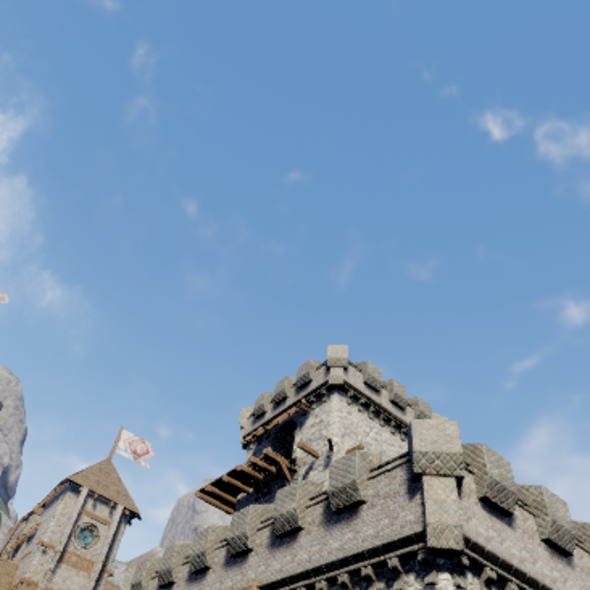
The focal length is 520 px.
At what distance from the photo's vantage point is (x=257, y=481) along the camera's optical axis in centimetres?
3239

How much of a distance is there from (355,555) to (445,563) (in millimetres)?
2813

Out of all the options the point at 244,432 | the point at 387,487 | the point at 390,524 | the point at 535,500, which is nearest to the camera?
the point at 390,524

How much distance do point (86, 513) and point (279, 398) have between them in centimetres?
1875

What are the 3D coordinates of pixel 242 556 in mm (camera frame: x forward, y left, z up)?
(19571, 2130, -10653)

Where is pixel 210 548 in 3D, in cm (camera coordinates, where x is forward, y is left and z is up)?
(2122, 373, -1126)

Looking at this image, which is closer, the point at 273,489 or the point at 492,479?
the point at 492,479

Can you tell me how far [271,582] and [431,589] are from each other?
6494 millimetres

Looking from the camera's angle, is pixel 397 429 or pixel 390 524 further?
pixel 397 429

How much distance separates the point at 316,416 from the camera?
33145mm

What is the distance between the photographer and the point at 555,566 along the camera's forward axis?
16056mm

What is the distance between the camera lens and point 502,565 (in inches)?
563

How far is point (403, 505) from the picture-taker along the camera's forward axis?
590 inches

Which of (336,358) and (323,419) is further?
(336,358)

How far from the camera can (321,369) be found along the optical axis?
35.3m

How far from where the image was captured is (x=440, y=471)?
14843mm

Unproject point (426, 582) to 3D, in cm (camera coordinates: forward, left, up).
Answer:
(1317, -338, -761)

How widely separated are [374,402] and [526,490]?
55.7 ft

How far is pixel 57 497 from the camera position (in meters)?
40.4

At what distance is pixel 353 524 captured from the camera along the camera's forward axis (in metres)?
16.0

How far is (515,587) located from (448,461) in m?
3.70

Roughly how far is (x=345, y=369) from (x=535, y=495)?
57.7 feet

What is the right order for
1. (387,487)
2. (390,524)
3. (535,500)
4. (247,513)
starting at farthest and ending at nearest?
(247,513), (535,500), (387,487), (390,524)
